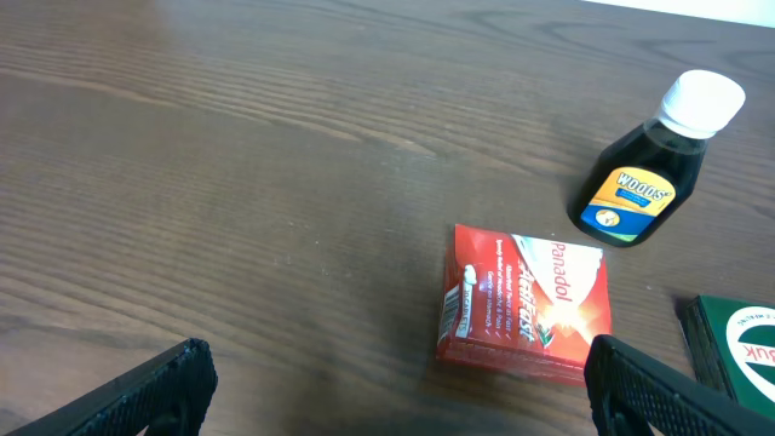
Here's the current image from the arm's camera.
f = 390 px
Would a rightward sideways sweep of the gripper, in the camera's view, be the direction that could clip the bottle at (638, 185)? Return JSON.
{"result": "yes"}

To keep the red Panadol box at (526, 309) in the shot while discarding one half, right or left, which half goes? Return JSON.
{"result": "left"}

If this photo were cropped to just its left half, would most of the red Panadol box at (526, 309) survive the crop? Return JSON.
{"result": "no"}

